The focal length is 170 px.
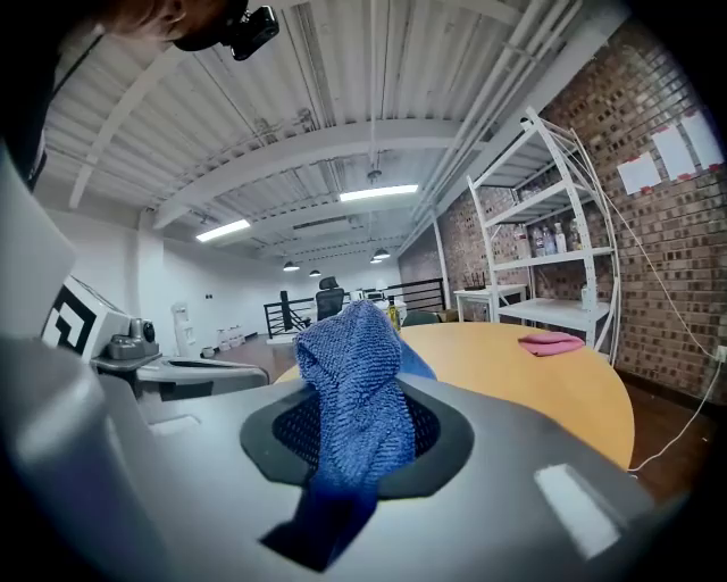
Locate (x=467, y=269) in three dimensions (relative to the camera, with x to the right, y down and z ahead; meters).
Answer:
(1.917, -0.317, 2.824)

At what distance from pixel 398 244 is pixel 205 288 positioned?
5516 millimetres

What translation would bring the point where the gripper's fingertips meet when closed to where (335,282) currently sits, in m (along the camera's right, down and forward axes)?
(-0.384, -0.127, 2.448)

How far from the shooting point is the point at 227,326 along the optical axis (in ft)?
12.793

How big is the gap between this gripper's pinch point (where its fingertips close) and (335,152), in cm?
235.6

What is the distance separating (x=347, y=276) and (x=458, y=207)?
3583mm

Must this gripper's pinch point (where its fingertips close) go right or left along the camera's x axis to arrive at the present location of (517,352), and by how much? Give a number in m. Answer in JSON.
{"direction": "right", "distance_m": 0.481}

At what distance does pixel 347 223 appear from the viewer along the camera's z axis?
398.7 cm

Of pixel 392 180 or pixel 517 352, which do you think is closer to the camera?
pixel 517 352

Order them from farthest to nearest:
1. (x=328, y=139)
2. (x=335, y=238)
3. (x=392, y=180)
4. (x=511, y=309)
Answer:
1. (x=335, y=238)
2. (x=392, y=180)
3. (x=328, y=139)
4. (x=511, y=309)

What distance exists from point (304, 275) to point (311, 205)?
2.401 metres

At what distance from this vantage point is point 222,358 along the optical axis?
2.948 meters

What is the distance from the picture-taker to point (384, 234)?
5.160 m

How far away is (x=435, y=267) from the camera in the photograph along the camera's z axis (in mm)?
4157

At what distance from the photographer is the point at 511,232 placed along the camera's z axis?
1.672m

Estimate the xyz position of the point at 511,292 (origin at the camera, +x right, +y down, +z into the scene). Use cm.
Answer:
(168.0, 5.9, 156.6)

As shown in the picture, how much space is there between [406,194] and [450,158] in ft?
4.393

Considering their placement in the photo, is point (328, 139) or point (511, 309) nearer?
point (511, 309)

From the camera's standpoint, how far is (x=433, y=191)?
112.06 inches

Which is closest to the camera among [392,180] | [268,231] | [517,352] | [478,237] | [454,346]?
[517,352]

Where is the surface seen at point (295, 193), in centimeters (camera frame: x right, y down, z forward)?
(-126.9, -180.7, 296.1)

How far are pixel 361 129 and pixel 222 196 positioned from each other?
258.6 centimetres

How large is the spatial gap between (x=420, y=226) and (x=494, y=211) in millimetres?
2629

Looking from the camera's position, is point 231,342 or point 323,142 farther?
point 231,342

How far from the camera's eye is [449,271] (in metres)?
3.491

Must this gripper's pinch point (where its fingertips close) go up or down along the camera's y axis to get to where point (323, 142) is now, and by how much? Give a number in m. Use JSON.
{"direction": "up", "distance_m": 1.745}

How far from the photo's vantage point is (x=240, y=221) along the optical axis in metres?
2.393
